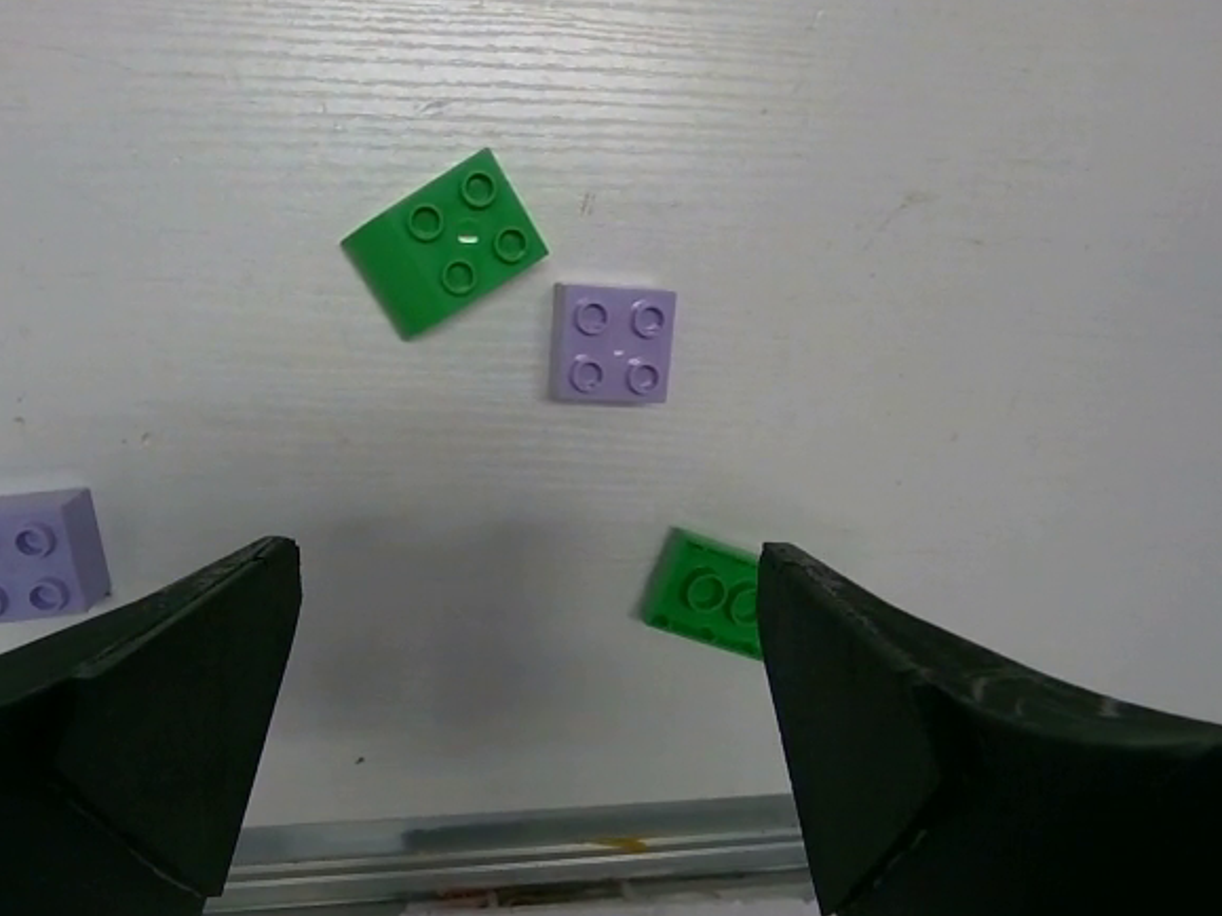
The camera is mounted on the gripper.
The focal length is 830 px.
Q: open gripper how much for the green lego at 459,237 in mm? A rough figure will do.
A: 30 mm
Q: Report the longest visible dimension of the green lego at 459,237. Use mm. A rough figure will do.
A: 46 mm
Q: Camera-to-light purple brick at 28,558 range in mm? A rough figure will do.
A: 220 mm
